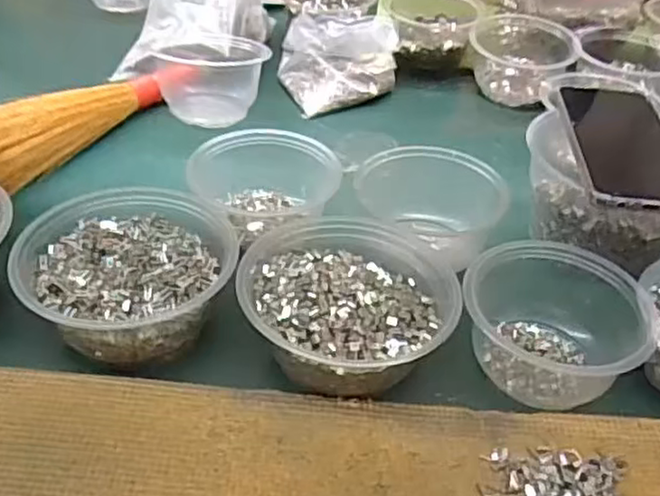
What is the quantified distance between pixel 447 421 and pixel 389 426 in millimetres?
36

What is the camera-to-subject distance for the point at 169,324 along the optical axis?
419mm

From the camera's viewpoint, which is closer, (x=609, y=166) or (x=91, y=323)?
(x=91, y=323)

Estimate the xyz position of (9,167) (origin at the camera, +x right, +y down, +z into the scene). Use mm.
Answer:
(-257, -64, 559)

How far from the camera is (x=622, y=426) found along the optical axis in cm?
41.8

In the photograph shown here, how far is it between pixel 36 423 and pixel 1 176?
0.797ft

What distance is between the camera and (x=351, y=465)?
39.1 centimetres

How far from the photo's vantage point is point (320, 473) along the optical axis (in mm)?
385

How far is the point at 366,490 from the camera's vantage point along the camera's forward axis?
38.0 cm

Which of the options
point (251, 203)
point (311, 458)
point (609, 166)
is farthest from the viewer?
point (609, 166)

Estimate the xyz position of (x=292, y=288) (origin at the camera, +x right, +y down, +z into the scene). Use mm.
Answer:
(-23, 25, 430)

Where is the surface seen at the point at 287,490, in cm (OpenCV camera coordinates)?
(-2.3, 13.0, 37.4)

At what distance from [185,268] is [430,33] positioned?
47.8cm

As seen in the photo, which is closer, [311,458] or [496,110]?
[311,458]

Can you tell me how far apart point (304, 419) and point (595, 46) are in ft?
1.945

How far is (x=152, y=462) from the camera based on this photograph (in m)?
0.381

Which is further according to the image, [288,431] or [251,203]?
[251,203]

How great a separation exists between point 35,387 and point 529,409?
0.300m

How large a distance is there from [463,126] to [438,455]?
1.309 ft

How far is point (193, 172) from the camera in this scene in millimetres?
517

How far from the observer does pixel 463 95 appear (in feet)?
2.492

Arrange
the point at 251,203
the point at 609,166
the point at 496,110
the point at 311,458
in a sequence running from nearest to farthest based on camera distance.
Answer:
the point at 311,458, the point at 251,203, the point at 609,166, the point at 496,110

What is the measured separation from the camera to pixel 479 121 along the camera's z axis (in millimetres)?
713
